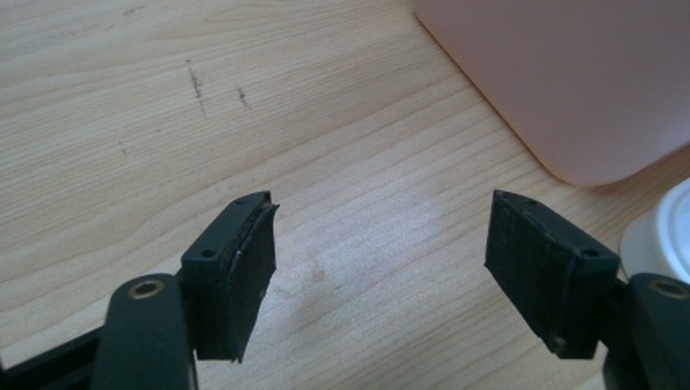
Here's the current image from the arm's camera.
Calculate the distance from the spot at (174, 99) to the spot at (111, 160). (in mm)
43 mm
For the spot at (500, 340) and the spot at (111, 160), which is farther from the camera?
the spot at (111, 160)
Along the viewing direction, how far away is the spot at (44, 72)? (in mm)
192 mm
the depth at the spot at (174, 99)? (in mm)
183 mm
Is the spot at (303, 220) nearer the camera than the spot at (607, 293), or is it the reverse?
the spot at (607, 293)
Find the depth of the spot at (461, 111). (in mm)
177 mm
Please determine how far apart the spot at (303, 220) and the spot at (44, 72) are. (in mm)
171 mm
